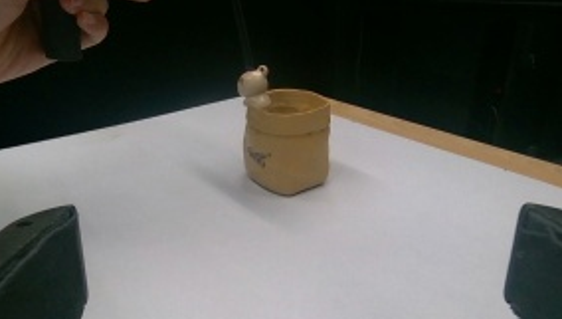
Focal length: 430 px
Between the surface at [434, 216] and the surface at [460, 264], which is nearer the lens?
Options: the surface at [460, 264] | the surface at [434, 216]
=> the surface at [460, 264]
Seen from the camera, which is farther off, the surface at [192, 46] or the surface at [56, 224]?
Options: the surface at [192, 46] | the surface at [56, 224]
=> the surface at [192, 46]
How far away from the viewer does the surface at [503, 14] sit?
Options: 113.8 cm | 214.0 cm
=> 113.8 cm
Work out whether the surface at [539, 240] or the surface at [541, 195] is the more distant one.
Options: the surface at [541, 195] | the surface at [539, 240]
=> the surface at [541, 195]
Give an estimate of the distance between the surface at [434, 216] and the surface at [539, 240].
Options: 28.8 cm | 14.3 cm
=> 28.8 cm
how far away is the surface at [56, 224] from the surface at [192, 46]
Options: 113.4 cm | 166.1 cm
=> 113.4 cm
